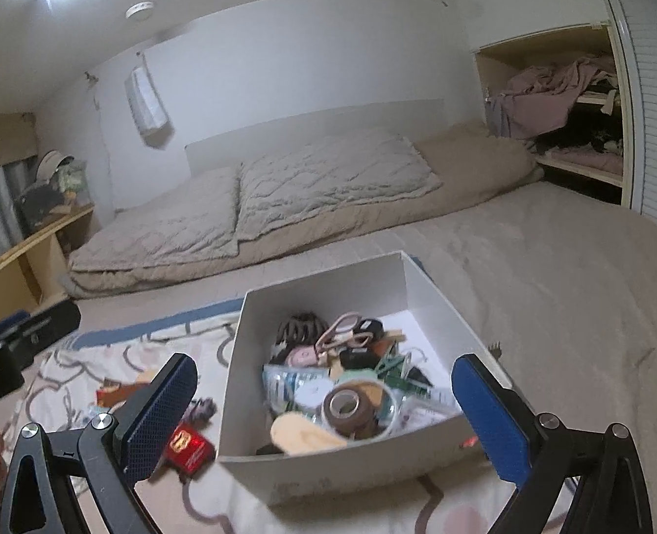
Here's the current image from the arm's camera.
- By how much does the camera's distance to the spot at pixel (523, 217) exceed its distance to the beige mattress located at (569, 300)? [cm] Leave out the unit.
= 32.6
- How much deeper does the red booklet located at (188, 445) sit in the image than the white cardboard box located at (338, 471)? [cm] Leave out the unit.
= 8.2
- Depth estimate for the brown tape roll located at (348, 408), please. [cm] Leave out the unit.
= 26.5
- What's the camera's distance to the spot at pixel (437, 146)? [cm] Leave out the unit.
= 108.1
